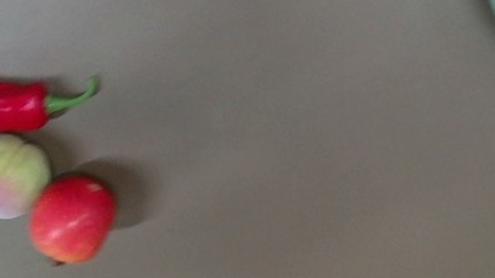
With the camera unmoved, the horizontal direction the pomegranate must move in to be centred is right.
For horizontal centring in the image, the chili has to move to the right.
